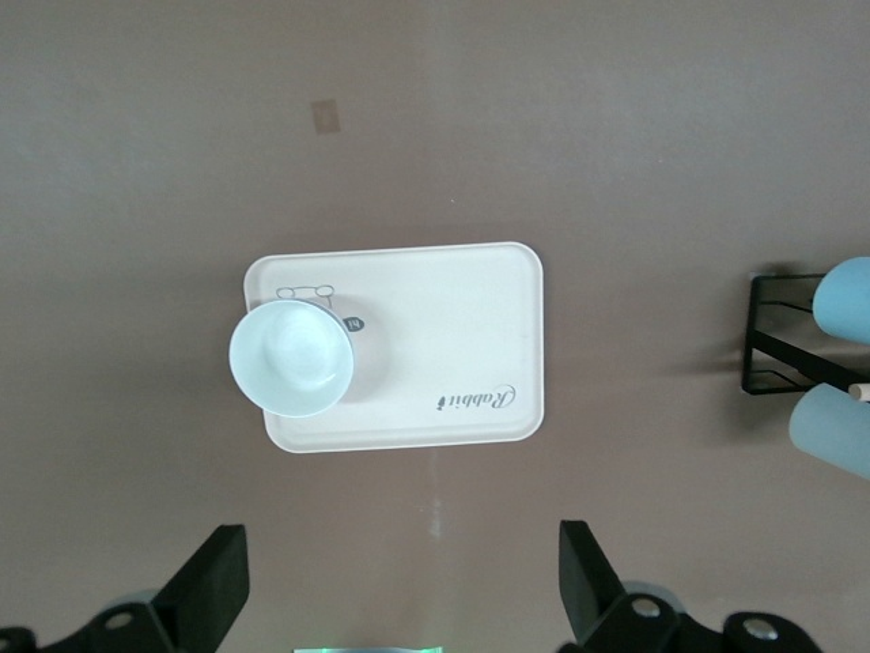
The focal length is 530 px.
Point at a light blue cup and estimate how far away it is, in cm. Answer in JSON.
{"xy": [840, 302], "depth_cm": 45.5}
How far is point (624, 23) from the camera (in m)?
0.485
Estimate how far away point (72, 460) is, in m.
0.594
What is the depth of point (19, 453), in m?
0.591
